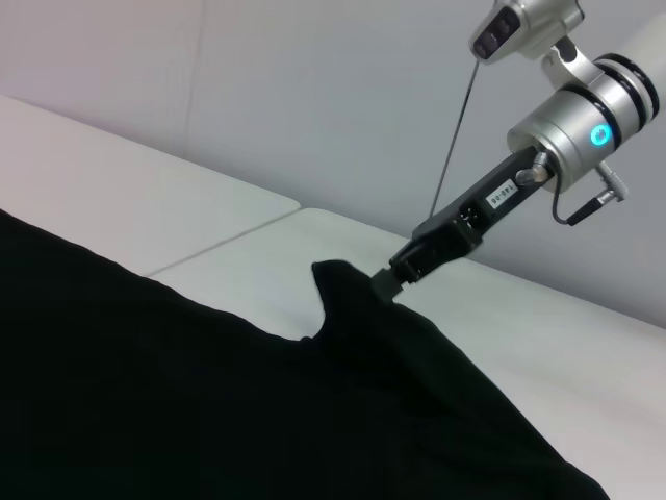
Prompt: how far away is the small peak at pixel [339, 281] from the camera in this shot
Answer in m. Leave out the unit.
Response: 0.47

Prompt: Report the depth value at pixel [232, 214]. Answer in m. Leave out the unit.
Response: 0.76

Prompt: ok so pixel [587, 156] and pixel [641, 181], which one is further away from the camera in this shot
Response: pixel [641, 181]

Prompt: What is the distance between the camera and pixel [24, 413]? Answer in m. Leave out the unit.
Response: 0.36

Prompt: In this picture, how far from the camera is pixel [549, 424]? Answer in m. Leave out the unit.
Response: 0.49

Prompt: Which one is farther, camera-wise: pixel [280, 238] or pixel [30, 282]?
Response: pixel [280, 238]

